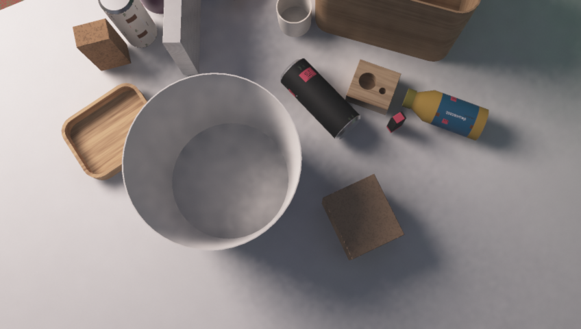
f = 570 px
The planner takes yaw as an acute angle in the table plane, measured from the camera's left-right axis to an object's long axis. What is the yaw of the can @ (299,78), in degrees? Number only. 48
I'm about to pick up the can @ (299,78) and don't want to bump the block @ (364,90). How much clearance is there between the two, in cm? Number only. 0.6
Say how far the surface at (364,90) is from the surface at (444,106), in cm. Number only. 12.4
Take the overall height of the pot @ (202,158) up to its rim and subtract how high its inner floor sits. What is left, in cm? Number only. 17.1
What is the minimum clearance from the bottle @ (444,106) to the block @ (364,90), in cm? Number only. 1.9
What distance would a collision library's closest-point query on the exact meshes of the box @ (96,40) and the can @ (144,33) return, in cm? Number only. 0.4
